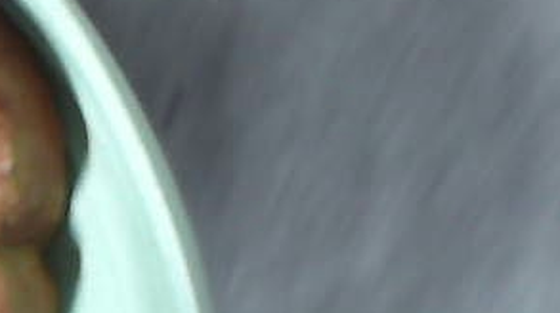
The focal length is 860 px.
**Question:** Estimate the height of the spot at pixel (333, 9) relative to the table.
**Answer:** 0mm

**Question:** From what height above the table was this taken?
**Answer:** 223mm

